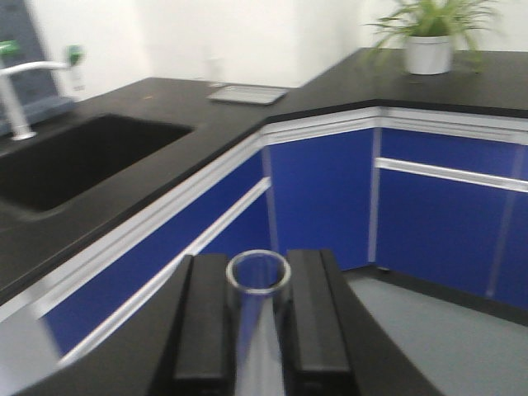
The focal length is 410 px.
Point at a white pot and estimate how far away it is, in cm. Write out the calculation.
Pixel: (427, 54)
Opposite edges: (429, 37), (429, 74)
Apparent size = 74 - 37 = 37 px
True size ~ 12.3 cm
Distance = focal length * true size / apparent size = 410 * 12.3 / 37 = 136.3 cm
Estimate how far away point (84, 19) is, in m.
1.432
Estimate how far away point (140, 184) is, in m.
0.862
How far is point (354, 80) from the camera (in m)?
1.431
